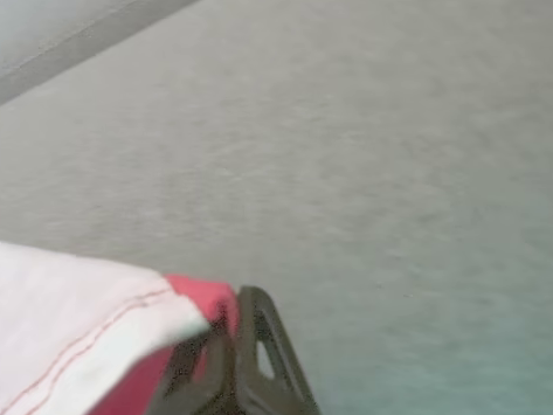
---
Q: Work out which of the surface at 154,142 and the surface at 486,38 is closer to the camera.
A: surface at 486,38
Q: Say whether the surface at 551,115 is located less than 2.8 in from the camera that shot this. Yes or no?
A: no
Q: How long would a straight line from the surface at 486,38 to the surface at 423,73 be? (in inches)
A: 0.9
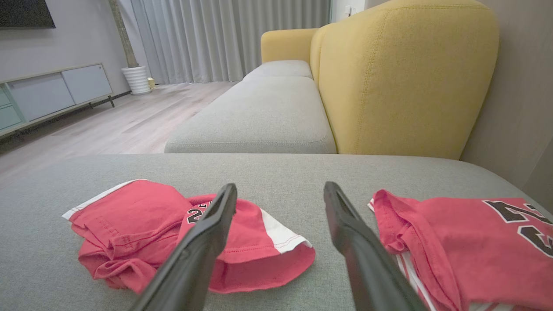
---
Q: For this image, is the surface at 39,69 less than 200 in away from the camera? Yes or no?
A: yes
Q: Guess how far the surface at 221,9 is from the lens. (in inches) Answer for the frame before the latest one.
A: 11.4
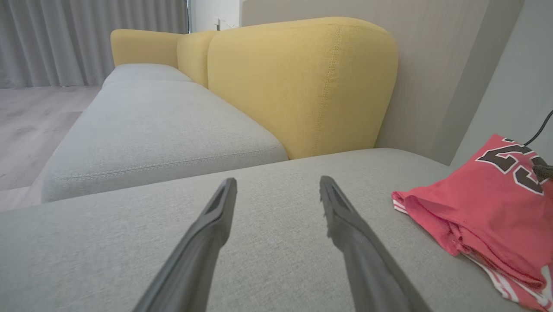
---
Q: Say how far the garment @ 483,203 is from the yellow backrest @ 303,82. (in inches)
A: 18.6
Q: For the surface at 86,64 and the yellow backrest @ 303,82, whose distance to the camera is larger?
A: surface at 86,64
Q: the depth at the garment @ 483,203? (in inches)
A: 9.9
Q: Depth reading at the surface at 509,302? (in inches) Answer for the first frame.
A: 5.1
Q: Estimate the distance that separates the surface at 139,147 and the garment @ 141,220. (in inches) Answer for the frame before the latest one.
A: 60.6
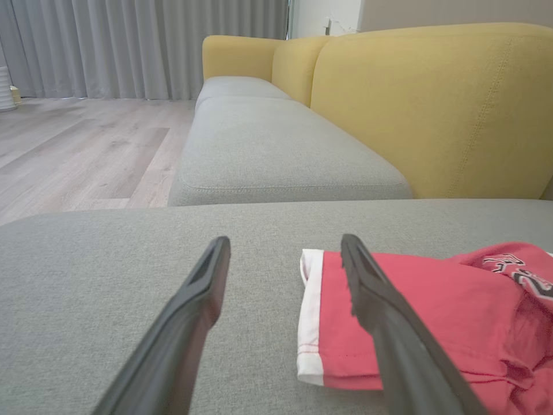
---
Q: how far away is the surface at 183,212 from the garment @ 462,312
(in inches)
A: 13.8
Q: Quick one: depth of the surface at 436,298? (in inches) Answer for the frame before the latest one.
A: 7.5
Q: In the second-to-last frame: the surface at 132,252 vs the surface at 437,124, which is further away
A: surface at 437,124
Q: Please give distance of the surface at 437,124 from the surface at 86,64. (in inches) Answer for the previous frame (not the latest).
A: 150.1
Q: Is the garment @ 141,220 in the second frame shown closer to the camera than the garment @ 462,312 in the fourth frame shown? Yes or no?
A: no
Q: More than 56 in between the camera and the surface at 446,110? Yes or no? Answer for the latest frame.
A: no
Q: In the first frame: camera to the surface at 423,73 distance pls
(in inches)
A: 7.4
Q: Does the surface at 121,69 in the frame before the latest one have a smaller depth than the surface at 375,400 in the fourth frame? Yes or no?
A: no
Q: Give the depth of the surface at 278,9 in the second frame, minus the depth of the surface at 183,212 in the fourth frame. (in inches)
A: 116.2
